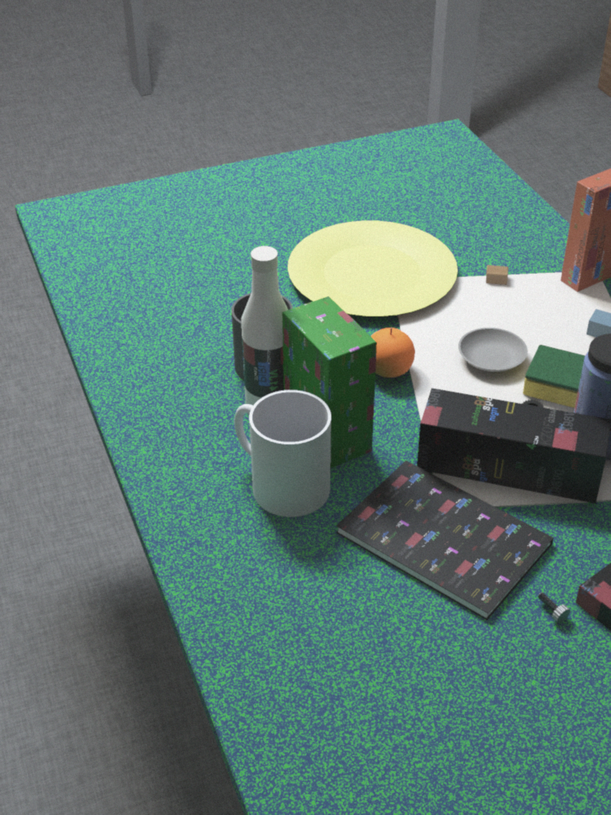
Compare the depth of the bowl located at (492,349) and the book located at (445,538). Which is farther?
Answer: bowl
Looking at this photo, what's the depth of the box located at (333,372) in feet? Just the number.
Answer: 4.2
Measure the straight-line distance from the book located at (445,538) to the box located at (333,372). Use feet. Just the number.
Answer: 0.7
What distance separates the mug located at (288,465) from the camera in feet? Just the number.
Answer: 4.1
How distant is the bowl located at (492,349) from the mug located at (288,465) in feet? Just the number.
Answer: 1.3
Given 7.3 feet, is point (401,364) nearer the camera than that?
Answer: yep
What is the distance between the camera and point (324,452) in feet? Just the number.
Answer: 4.2
